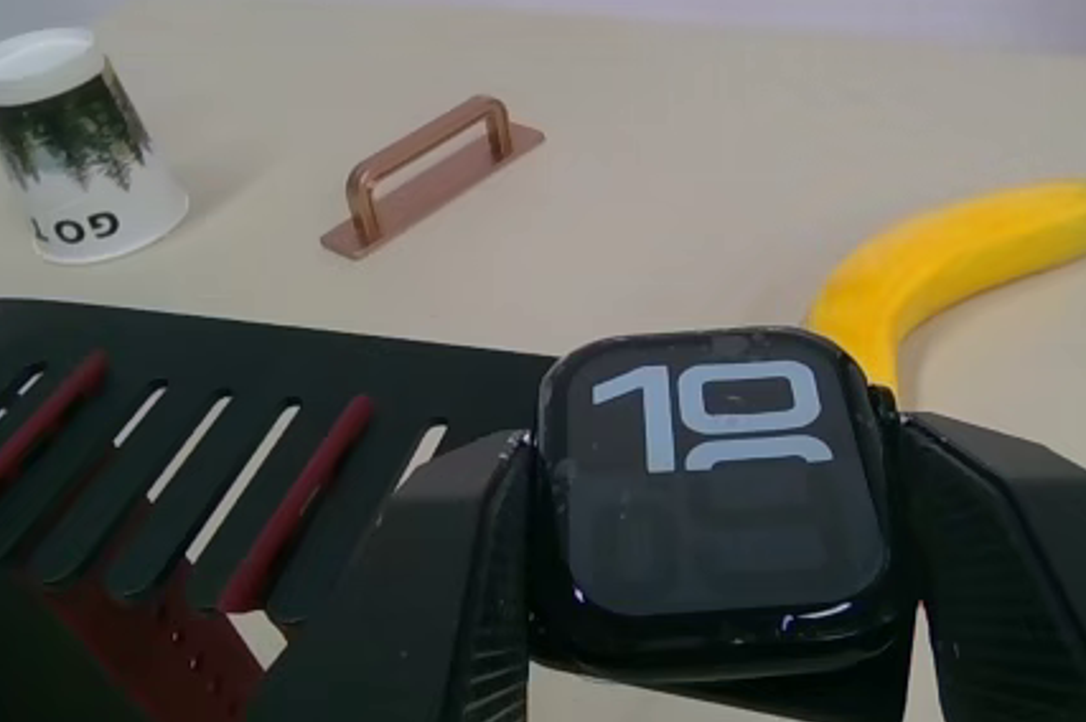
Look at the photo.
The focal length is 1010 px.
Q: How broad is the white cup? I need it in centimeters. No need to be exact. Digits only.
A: 6
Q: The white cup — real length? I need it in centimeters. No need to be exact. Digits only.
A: 11
